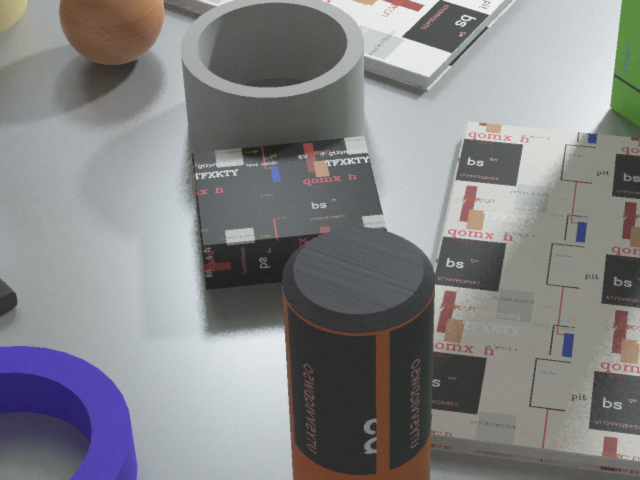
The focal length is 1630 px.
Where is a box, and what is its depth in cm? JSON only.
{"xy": [278, 204], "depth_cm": 75.5}
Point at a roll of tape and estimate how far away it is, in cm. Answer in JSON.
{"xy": [270, 53], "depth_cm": 86.8}
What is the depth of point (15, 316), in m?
0.743
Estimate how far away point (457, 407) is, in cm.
68.0
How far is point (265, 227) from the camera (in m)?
0.743
